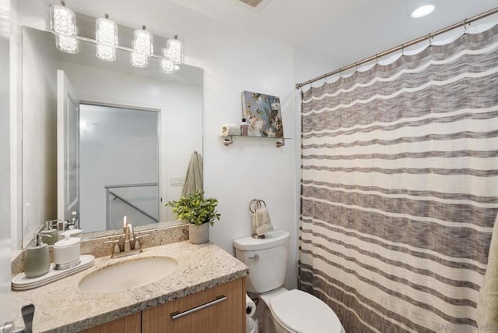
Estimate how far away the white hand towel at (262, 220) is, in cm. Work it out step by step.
Endpoints: (262, 207), (262, 235)
Physical size ≈ 19.9 cm
Size in pixels = 235 - 207 = 28 px
Focal length ≈ 220 px
Distance = focal length * physical size / size in pixels = 220 * 19.9 / 28 = 156.4 cm
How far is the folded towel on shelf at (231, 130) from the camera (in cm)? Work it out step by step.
Endpoints: (220, 131), (240, 129)
Physical size ≈ 13.8 cm
Size in pixels = sqrt((240 - 220)^2 + (131 - 129)^2) = 20 px
Distance = focal length * physical size / size in pixels = 220 * 13.8 / 20 = 151.8 cm
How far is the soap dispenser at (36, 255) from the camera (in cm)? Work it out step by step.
Endpoints: (37, 233), (37, 277)
Physical size ≈ 18.5 cm
Size in pixels = 277 - 233 = 44 px
Distance = focal length * physical size / size in pixels = 220 * 18.5 / 44 = 92.5 cm
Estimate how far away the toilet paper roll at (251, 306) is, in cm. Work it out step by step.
Endpoints: (248, 296), (248, 317)
Physical size ≈ 11.9 cm
Size in pixels = 317 - 296 = 21 px
Distance = focal length * physical size / size in pixels = 220 * 11.9 / 21 = 124.7 cm
